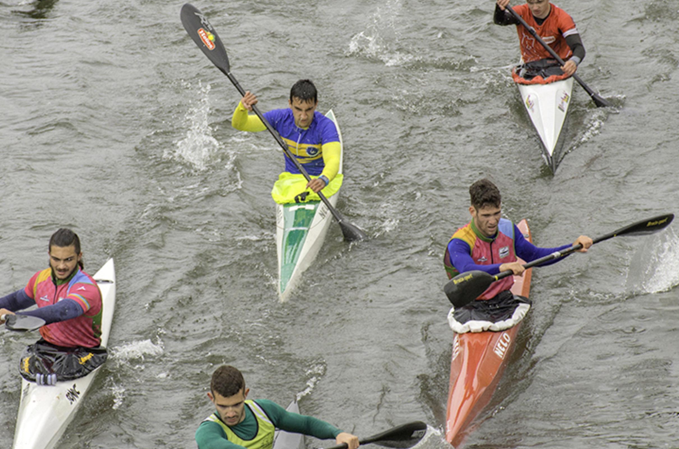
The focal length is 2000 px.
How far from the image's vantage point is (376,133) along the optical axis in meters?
22.6

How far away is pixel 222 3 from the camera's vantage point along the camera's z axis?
2885 cm

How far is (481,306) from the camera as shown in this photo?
15.0 metres

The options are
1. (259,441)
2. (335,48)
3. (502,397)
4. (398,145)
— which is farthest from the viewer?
(335,48)

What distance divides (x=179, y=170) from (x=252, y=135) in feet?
6.20

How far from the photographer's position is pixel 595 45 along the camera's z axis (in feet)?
82.5

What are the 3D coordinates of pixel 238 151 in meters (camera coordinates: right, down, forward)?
(-1.15, -0.83, 22.74)

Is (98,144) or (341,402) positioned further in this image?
(98,144)

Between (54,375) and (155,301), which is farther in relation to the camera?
(155,301)

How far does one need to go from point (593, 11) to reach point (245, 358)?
11927 mm

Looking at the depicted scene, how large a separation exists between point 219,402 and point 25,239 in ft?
28.1

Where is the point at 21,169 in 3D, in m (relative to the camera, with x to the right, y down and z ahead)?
(-3.53, -0.61, 22.20)

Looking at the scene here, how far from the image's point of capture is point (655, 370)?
14783mm

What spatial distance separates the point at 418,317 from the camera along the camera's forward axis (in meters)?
16.8

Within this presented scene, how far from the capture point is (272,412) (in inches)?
483

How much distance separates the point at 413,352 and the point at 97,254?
4.52m

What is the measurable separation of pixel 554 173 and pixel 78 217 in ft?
16.0

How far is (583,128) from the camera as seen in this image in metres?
21.7

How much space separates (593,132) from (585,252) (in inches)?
147

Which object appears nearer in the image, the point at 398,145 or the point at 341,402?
the point at 341,402

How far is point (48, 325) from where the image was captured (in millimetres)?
15227

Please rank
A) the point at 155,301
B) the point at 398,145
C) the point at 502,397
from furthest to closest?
the point at 398,145 > the point at 155,301 > the point at 502,397

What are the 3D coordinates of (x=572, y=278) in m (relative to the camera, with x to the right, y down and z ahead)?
(2.02, 0.47, 17.35)
